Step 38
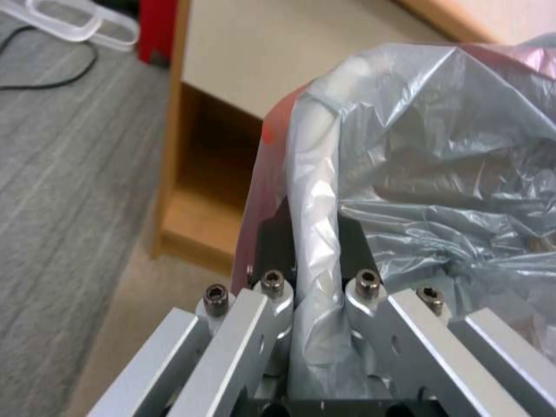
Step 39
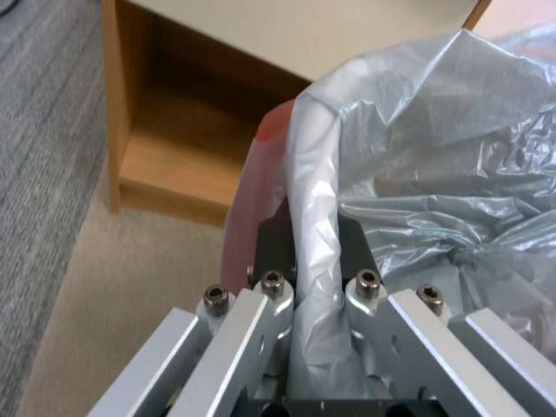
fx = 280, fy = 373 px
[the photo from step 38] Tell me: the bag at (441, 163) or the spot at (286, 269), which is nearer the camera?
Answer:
the spot at (286, 269)
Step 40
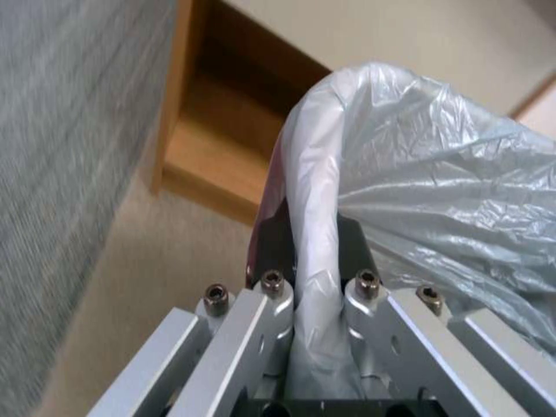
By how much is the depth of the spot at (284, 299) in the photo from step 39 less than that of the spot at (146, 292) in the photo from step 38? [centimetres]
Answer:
38.1 cm
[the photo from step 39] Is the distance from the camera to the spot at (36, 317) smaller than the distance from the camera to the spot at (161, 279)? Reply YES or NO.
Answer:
YES
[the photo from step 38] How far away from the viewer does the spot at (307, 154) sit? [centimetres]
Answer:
~10.6 cm
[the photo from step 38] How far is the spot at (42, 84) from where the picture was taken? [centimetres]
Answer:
~61.6 cm
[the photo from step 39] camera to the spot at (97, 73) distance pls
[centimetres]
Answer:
~59.8 cm
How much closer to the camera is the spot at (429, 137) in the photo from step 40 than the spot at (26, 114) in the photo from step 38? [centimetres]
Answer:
41.0 cm
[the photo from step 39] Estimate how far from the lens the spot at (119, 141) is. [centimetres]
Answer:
~40.0 cm
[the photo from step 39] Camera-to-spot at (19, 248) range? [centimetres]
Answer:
~38.9 cm
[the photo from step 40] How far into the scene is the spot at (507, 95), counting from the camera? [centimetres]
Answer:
~31.9 cm
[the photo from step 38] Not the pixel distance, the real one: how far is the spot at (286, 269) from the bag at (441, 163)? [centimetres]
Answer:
~11.3 cm
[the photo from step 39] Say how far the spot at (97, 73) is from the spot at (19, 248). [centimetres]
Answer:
~33.2 cm
